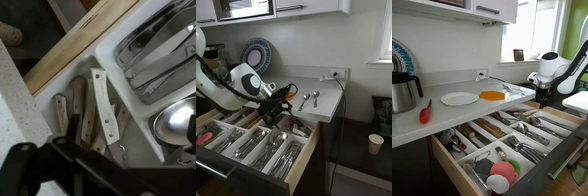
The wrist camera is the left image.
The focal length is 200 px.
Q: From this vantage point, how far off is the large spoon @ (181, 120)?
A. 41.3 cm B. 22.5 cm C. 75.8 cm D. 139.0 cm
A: B
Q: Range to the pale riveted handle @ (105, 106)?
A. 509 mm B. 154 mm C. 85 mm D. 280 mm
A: D
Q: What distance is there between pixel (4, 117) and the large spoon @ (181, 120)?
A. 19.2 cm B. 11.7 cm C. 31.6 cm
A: A
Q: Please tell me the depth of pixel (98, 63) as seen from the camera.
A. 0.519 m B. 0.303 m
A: B
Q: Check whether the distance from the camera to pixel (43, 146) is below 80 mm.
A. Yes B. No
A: B
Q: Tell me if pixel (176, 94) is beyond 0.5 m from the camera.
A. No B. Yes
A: A
